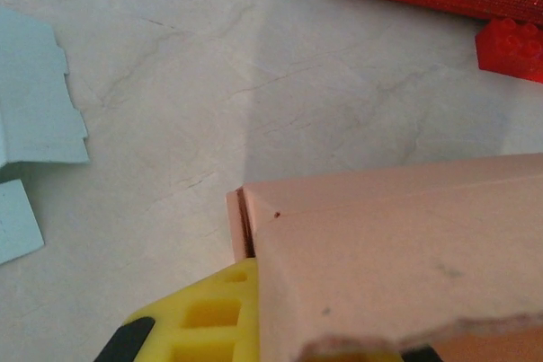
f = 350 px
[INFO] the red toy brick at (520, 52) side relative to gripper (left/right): right
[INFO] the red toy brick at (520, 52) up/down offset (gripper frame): up by 26 mm
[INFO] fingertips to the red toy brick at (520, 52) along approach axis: 175 mm
